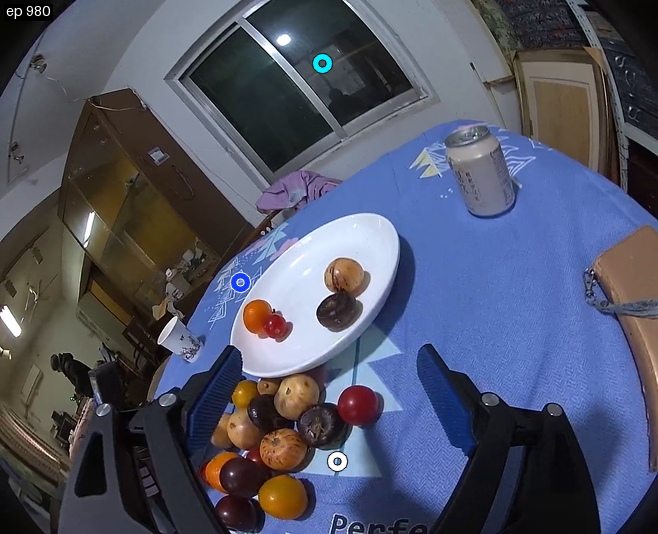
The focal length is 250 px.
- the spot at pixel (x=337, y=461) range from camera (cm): 16
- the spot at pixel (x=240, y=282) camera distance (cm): 59
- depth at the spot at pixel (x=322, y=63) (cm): 103
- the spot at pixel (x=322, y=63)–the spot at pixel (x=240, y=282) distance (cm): 131
